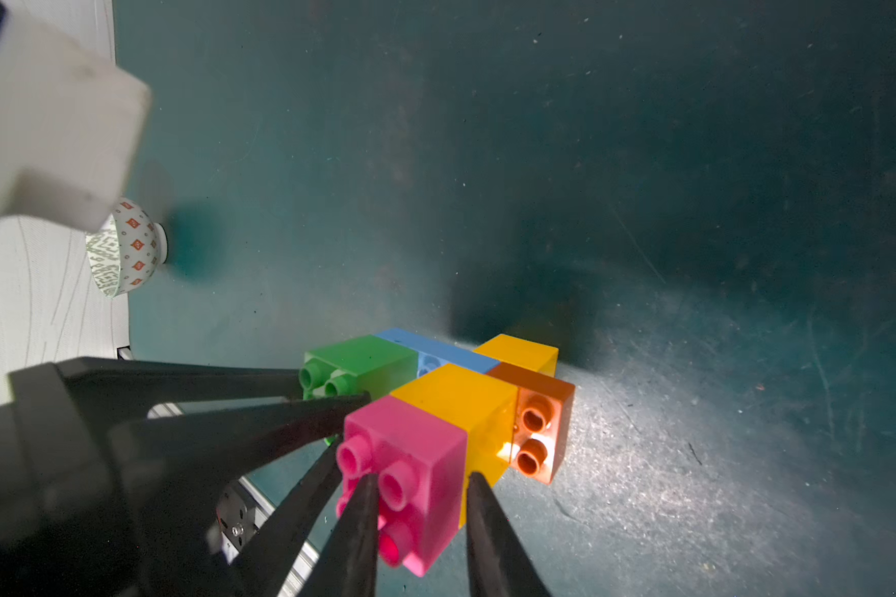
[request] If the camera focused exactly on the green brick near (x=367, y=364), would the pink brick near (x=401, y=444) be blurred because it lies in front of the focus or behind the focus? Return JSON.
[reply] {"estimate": "in front of the focus"}
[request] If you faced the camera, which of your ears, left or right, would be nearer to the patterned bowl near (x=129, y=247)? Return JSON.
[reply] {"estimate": "right"}
